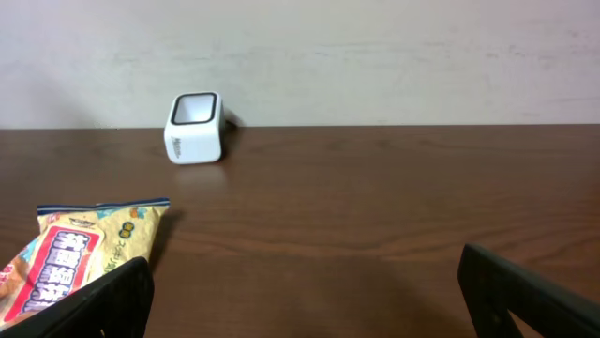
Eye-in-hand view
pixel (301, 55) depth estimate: 54.2cm.
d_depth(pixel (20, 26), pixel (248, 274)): 26.7cm.
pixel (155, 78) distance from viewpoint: 59.3cm.
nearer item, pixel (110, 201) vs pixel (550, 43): Pixel (110, 201).
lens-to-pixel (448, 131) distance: 55.7cm.
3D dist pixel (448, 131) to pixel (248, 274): 44.8cm.
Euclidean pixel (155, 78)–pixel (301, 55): 29.1cm.
